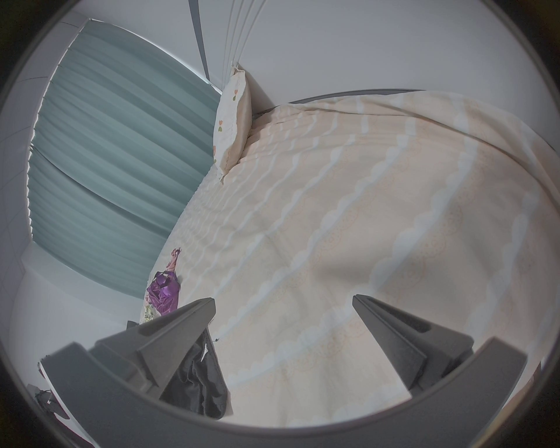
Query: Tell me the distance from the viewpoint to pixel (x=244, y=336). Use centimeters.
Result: Estimated at 16.7cm.
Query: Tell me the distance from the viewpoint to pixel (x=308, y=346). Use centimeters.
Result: Estimated at 11.3cm.
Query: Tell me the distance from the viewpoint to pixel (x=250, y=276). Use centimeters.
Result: Estimated at 21.1cm.
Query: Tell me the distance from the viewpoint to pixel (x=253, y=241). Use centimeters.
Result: Estimated at 24.4cm.
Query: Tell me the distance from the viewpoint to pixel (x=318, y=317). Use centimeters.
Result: Estimated at 12.2cm.
